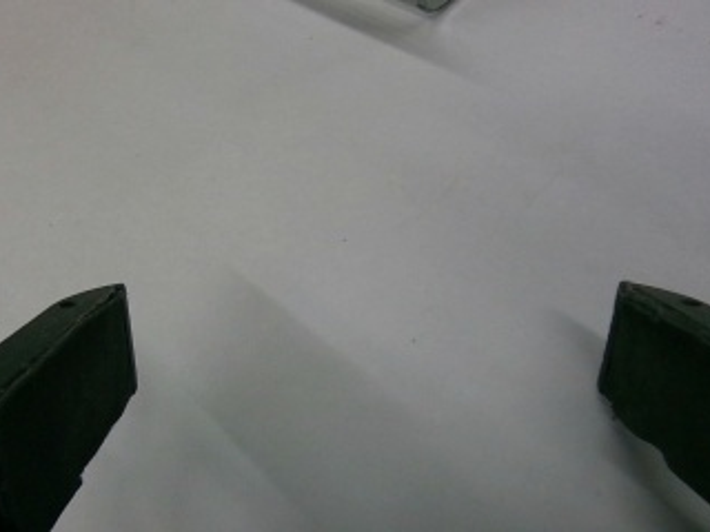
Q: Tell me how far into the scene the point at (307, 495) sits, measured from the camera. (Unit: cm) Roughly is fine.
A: 10 centimeters
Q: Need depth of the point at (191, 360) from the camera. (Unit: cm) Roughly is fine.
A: 11 centimeters
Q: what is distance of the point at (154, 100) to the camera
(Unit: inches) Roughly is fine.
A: 6 inches
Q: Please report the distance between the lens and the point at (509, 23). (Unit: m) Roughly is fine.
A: 0.16 meters
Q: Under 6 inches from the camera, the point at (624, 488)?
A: yes
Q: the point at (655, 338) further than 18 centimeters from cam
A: no
